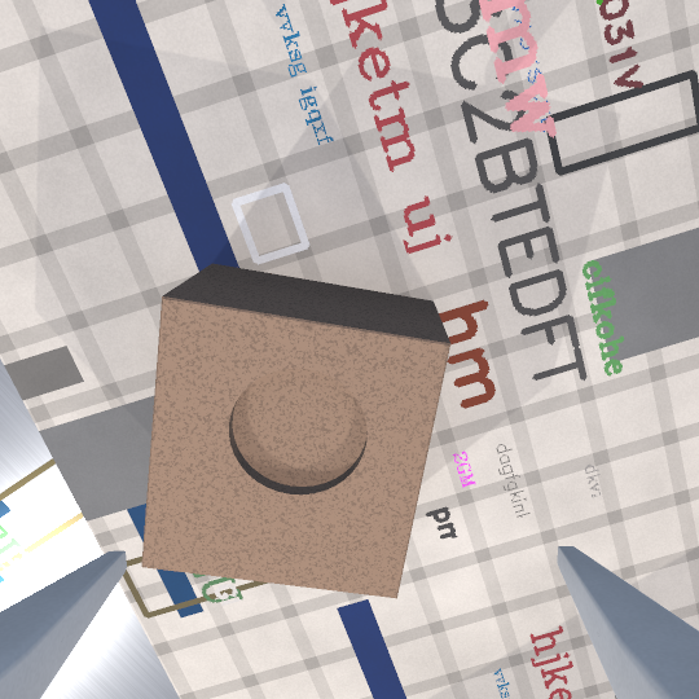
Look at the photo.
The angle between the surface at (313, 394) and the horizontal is 0°.
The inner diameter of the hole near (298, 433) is 4 centimeters.
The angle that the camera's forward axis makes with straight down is 17°.
